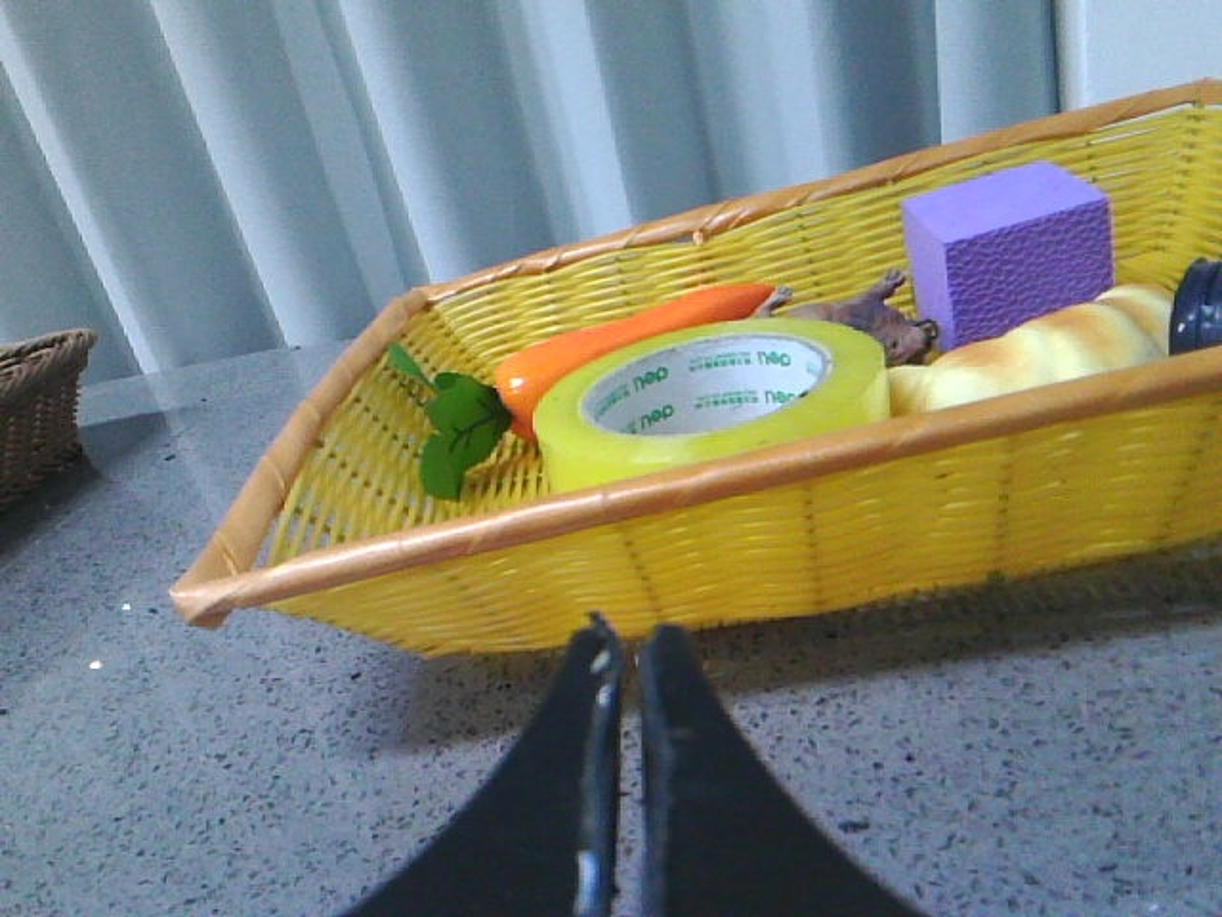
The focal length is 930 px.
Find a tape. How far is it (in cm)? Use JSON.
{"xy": [711, 398], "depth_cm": 34.3}
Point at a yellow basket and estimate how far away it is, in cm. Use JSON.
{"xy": [631, 545], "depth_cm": 23.0}
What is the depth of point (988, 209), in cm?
35.4
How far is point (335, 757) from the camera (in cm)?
26.5
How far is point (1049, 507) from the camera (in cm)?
22.5
